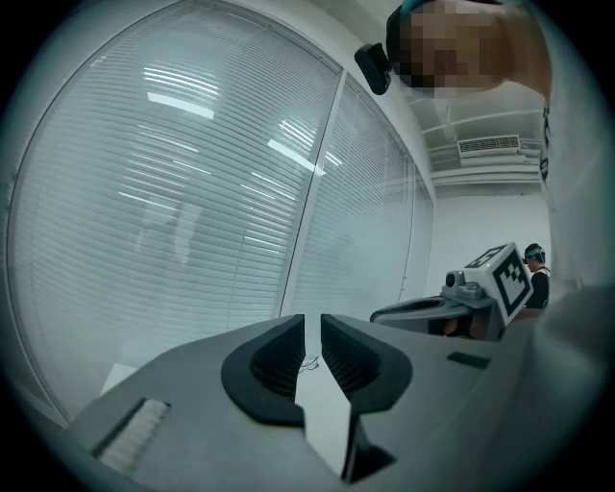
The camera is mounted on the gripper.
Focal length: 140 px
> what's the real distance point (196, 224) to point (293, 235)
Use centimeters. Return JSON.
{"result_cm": 28.7}
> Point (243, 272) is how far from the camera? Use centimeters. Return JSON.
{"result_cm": 39.1}
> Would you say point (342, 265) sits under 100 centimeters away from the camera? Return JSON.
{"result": true}
